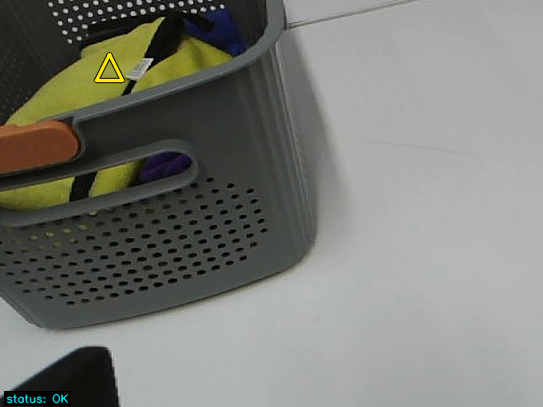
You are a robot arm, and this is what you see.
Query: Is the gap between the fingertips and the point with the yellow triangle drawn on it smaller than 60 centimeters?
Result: Yep
